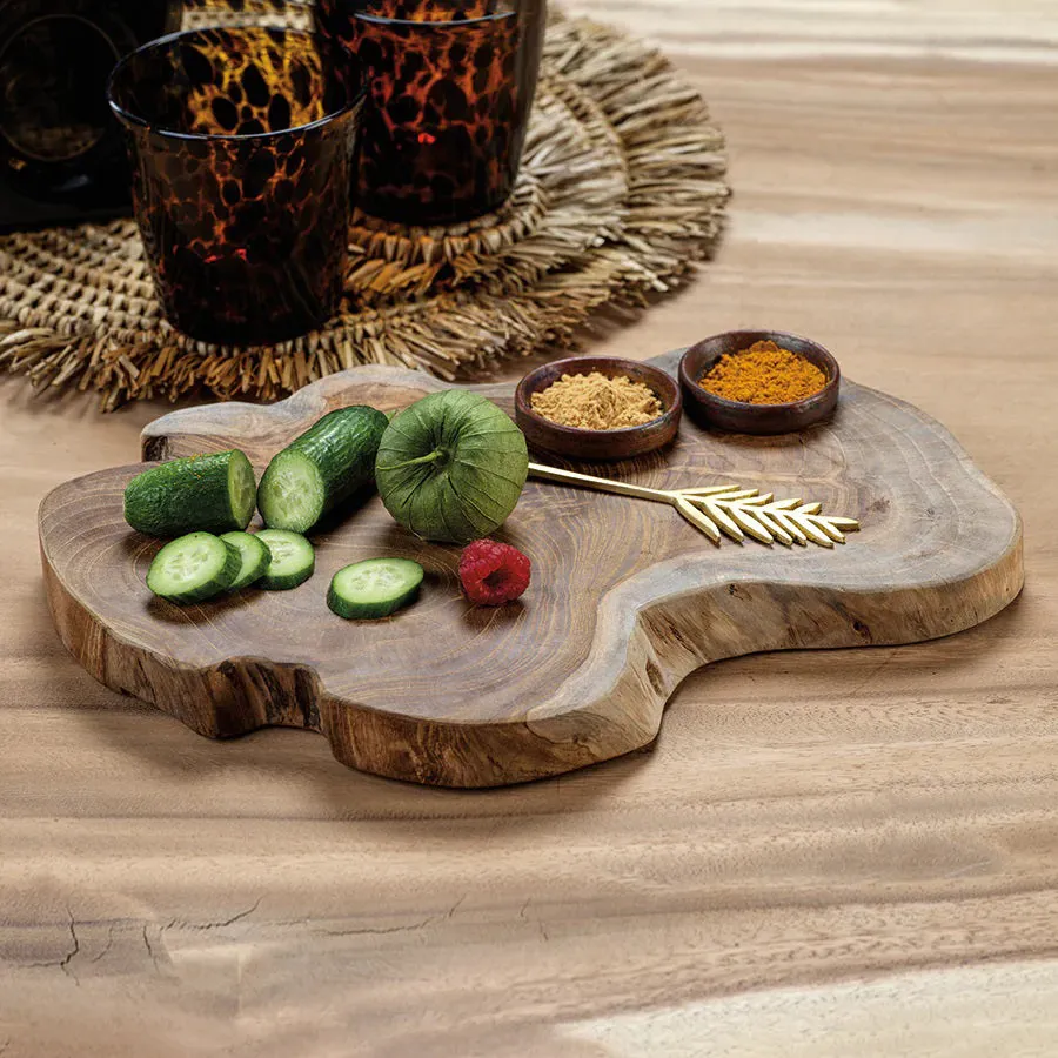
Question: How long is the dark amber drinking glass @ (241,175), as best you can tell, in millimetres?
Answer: 118 mm.

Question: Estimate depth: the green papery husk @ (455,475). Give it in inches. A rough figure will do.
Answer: 29 in.

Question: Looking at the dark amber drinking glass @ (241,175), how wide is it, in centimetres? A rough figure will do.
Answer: 8 cm.

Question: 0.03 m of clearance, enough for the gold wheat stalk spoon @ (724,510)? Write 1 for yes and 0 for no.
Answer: 1

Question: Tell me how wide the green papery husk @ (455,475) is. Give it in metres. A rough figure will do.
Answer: 0.05 m.

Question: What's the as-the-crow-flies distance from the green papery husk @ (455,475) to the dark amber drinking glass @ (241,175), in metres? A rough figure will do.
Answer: 0.16 m.

